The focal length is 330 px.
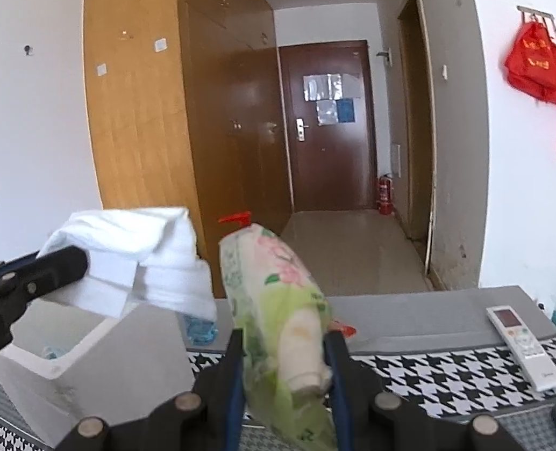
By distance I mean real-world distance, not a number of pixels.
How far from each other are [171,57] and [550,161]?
1.723m

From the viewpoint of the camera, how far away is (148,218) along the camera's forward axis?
0.151m

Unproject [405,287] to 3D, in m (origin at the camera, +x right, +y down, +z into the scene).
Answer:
(0.836, 0.398, 2.029)

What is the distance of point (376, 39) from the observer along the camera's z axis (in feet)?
10.717

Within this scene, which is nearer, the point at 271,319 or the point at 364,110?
the point at 271,319

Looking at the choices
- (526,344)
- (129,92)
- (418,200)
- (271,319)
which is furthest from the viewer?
(418,200)

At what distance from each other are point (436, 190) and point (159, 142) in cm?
161.7

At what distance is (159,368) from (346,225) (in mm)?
3197

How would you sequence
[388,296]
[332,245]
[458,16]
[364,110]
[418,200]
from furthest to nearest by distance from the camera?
1. [364,110]
2. [332,245]
3. [418,200]
4. [458,16]
5. [388,296]

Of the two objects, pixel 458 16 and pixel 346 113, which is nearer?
pixel 458 16

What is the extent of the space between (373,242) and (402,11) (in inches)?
79.68

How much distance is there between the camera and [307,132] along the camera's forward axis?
3.751m

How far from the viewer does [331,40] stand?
132.78 inches

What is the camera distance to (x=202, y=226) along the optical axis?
1.554 m

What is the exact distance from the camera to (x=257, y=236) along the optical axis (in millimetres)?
136

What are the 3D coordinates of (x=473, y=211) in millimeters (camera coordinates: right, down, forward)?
(881, -79, 1302)

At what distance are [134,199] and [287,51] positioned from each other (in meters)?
2.841

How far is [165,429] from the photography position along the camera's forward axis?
64 mm

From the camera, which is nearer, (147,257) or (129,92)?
(147,257)

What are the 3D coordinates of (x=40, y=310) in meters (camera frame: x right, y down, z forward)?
(-0.288, 0.094, 0.311)

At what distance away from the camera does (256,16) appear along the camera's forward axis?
2.596 m

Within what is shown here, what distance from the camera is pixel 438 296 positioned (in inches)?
20.55

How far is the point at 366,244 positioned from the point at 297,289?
9.247ft
